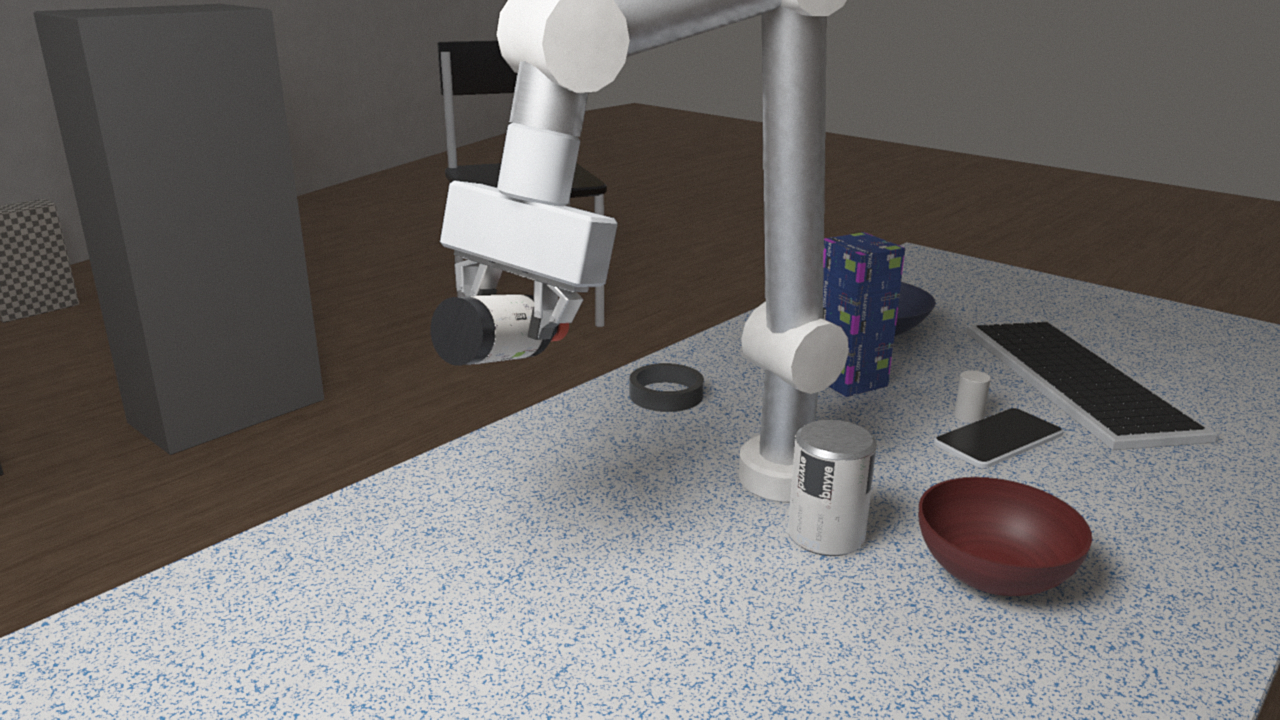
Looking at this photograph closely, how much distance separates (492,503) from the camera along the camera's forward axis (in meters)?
0.98

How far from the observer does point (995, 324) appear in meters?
1.41

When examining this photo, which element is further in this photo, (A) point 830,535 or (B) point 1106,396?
(B) point 1106,396

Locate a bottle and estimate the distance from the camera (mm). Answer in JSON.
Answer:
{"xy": [487, 329], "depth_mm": 722}

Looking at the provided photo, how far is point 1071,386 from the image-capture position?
3.984ft

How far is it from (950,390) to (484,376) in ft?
5.67

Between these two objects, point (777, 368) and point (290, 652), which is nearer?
point (290, 652)

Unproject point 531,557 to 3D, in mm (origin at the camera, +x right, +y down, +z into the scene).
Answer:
(-101, 184, 896)

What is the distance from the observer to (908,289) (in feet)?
4.81

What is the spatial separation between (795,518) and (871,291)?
376 mm

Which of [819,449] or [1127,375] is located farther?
[1127,375]

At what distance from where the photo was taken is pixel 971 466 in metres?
1.06

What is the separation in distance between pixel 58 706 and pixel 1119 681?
81.1cm

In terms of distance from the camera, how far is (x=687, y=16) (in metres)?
0.75

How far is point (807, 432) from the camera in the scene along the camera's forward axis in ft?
2.94

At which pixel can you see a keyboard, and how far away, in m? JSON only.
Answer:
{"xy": [1090, 387], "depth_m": 1.212}

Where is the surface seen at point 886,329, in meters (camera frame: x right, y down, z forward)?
(0.309, -0.038, 1.207)

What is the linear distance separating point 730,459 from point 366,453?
1482 mm

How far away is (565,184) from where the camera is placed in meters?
0.75
